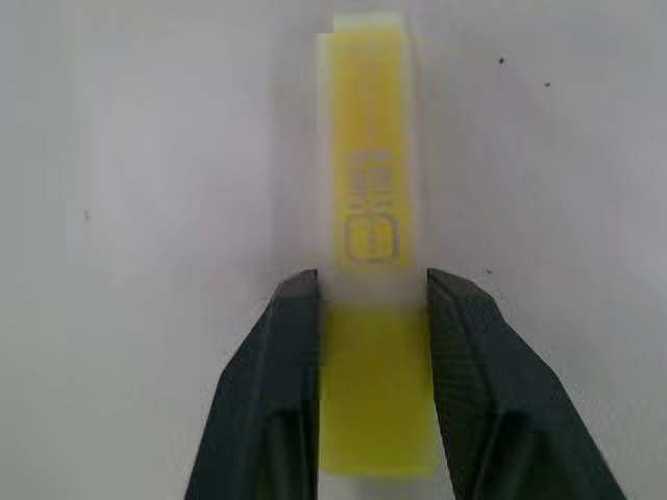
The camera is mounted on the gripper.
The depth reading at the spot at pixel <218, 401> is 63 mm.
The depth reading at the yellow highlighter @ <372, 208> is 92 mm.
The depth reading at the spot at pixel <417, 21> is 113 mm.
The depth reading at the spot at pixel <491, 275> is 102 mm.
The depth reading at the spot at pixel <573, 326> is 98 mm.
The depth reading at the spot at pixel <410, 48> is 112 mm.
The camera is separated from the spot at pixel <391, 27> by 97 mm.
